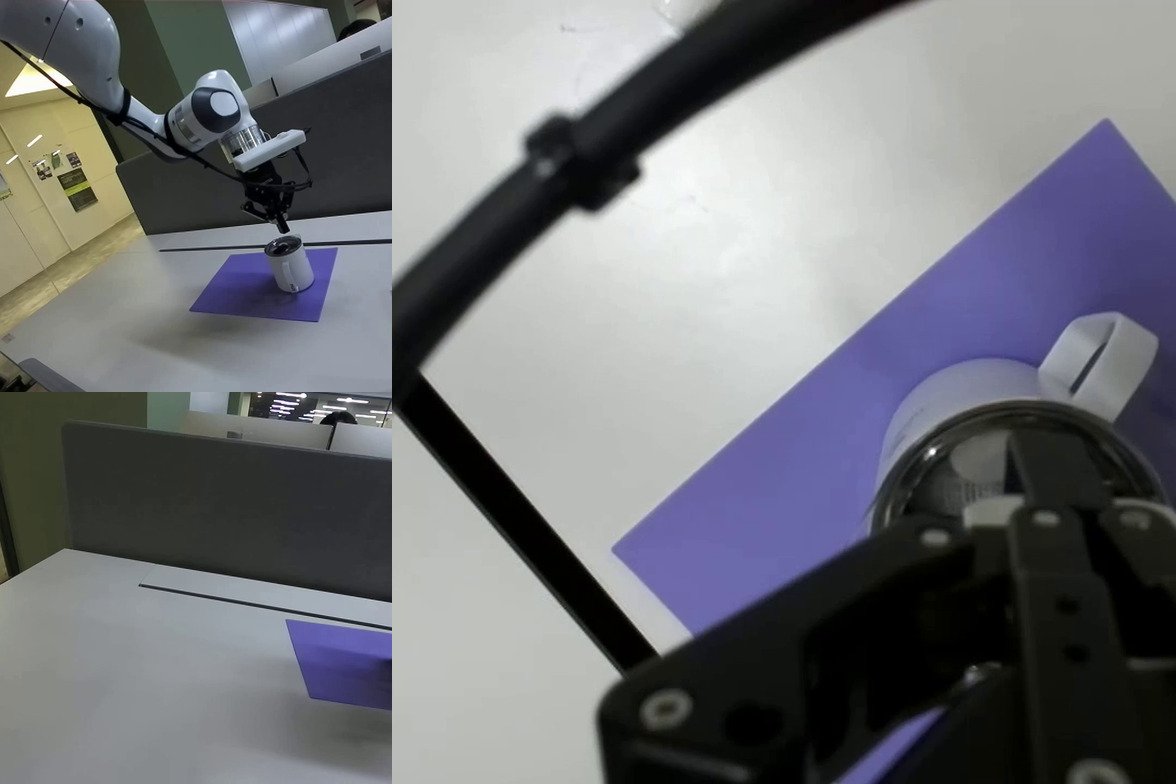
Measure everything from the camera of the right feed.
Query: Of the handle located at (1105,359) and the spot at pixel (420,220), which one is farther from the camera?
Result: the spot at pixel (420,220)
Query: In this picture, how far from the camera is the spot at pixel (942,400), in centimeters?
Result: 24.8cm
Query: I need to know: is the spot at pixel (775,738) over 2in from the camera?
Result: yes
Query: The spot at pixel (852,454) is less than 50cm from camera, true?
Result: yes
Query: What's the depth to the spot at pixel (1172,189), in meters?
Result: 0.278m
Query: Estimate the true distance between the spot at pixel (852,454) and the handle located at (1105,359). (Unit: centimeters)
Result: 12.2cm
